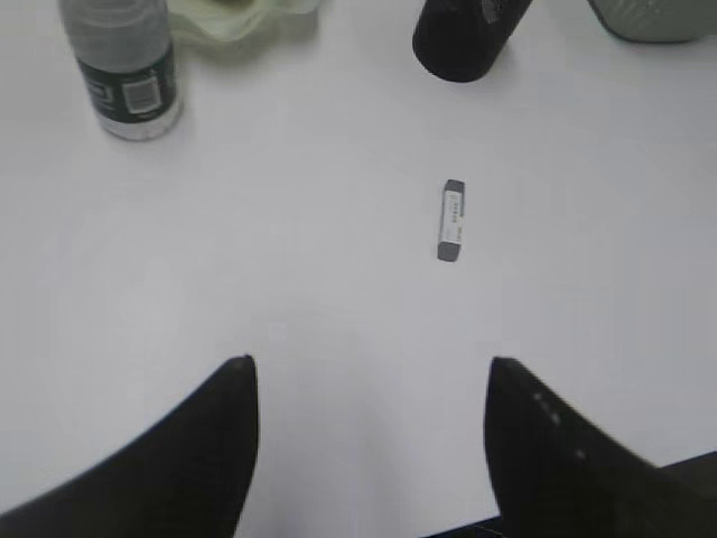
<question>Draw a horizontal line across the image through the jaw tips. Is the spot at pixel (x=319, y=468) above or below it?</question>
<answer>below</answer>
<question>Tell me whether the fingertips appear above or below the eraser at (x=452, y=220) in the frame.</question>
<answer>below</answer>
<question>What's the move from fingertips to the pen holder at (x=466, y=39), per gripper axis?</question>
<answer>8.2 centimetres to the right, then 7.0 centimetres up, then 37.8 centimetres forward</answer>
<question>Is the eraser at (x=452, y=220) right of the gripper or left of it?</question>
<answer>right</answer>
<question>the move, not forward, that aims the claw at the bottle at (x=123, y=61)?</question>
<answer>14.1 centimetres to the left, then 5.9 centimetres up</answer>
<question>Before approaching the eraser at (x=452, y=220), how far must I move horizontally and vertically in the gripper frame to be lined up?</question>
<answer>6.7 centimetres to the right, then 5.7 centimetres down</answer>
